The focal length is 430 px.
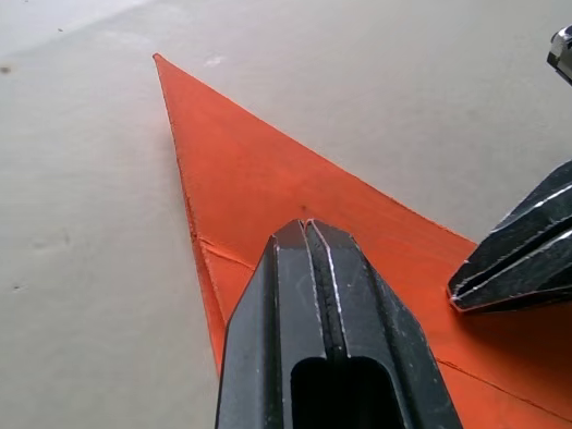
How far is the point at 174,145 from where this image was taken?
127mm

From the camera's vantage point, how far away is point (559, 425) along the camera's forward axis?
97 millimetres

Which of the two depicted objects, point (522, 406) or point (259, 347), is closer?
point (259, 347)

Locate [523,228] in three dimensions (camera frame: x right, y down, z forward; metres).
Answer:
(0.058, 0.003, 0.106)

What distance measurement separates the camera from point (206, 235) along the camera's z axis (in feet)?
0.35

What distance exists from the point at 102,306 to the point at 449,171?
0.11 m

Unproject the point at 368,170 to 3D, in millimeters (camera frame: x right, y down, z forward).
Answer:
(26, -14, 137)

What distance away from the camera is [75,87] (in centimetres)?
13.6

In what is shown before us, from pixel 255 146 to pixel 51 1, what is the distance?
0.366ft

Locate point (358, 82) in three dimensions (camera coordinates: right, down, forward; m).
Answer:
(0.028, -0.051, 0.164)

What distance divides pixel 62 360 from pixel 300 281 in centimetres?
5.8

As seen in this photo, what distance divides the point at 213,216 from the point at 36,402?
0.178 feet

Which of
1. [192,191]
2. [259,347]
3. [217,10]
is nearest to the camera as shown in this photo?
[259,347]

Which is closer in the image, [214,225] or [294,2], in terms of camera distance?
[214,225]

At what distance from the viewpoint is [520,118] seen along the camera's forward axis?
16.8cm

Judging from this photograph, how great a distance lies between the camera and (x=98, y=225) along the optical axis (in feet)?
0.36

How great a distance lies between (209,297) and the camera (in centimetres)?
10.1

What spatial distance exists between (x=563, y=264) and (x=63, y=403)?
0.11 metres

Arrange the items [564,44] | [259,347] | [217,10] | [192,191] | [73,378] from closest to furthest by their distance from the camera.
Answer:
[259,347] → [73,378] → [192,191] → [564,44] → [217,10]

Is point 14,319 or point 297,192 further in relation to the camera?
point 297,192

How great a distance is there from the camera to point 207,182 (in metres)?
0.11

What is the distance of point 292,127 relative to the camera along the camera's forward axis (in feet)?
0.46

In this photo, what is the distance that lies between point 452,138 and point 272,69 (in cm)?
7.0
